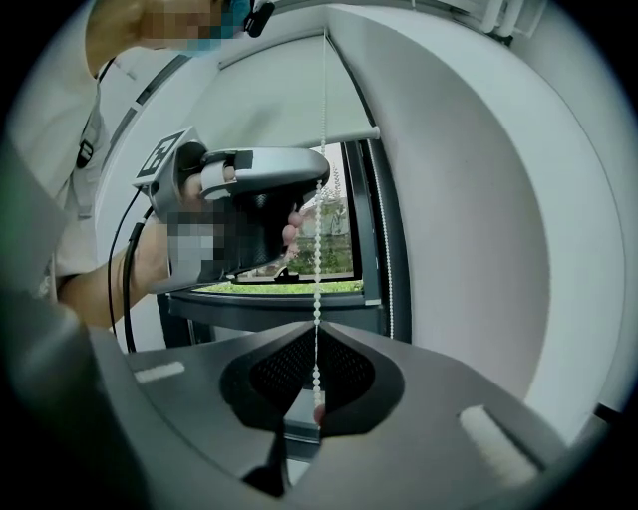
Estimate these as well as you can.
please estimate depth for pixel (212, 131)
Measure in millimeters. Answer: 314 mm
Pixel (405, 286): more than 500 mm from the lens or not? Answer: no
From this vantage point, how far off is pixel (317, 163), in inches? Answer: 4 in
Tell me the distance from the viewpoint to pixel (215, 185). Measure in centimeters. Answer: 10 cm
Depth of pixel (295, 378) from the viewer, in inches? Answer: 3 in
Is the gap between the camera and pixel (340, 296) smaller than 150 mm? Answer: no
